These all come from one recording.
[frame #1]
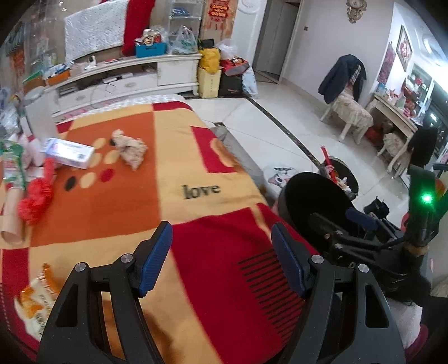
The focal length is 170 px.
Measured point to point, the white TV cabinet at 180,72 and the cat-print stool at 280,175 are 1.40 m apart.
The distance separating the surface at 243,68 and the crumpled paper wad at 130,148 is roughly 1.84 m.
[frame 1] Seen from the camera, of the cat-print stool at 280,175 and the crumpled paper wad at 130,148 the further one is the cat-print stool.
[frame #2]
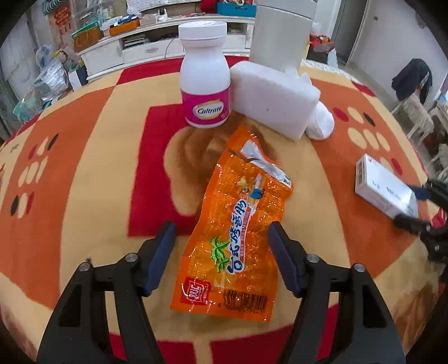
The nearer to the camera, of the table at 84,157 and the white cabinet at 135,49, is the table.
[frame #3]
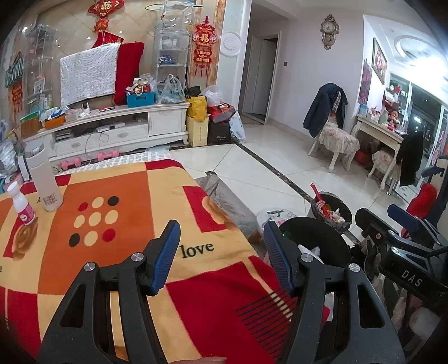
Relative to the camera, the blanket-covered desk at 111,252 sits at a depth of 0.23 m.
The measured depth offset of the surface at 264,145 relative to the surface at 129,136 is 0.68 m.
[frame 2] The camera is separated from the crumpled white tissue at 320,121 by 0.15 m.
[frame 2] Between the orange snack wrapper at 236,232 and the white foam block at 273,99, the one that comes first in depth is the orange snack wrapper.
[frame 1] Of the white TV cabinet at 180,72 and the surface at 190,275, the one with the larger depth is the white TV cabinet at 180,72.
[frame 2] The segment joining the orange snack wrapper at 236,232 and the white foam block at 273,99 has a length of 0.12 m.
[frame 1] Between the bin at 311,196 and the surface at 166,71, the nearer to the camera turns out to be the bin at 311,196.
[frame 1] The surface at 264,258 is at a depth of 0.21 m.
